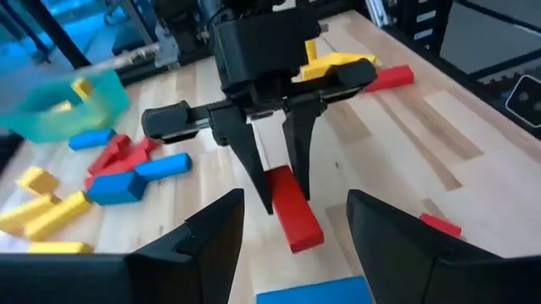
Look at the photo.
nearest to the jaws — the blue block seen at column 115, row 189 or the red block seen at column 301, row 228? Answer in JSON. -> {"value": "red block"}
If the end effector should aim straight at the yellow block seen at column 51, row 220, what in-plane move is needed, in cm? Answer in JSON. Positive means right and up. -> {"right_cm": -28.9, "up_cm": -13.9}
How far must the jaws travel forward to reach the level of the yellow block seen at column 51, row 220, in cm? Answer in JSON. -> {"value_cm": 19.4}
